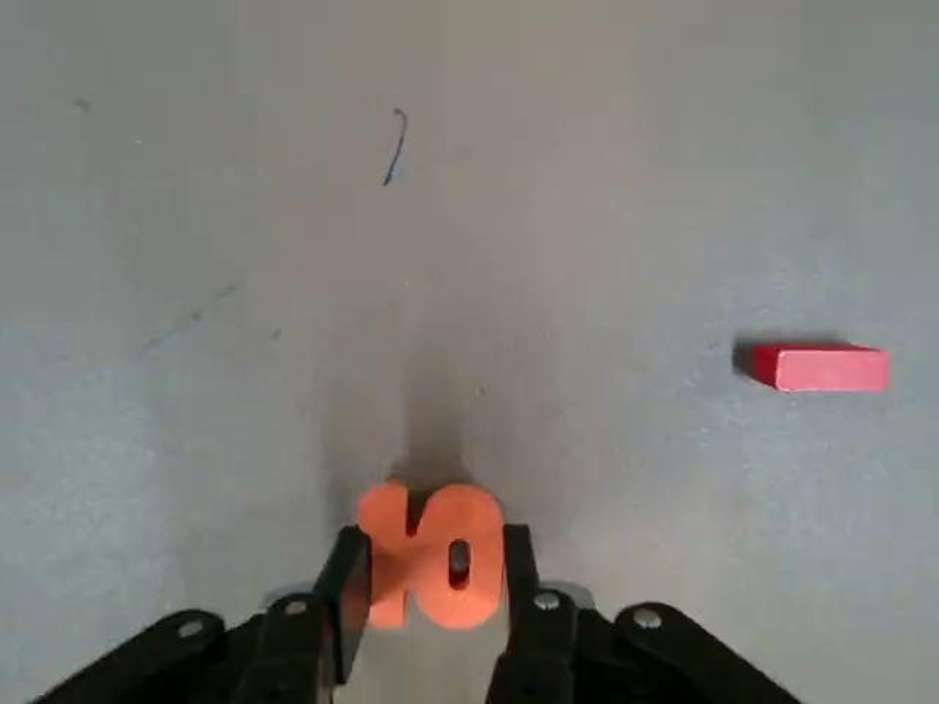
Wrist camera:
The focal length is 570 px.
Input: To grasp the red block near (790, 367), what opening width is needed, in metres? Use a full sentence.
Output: The breadth of the red block near (790, 367) is about 0.012 metres.
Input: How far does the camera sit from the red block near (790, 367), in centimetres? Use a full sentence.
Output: Along the camera's viewing axis, the red block near (790, 367) is 15.7 centimetres out.
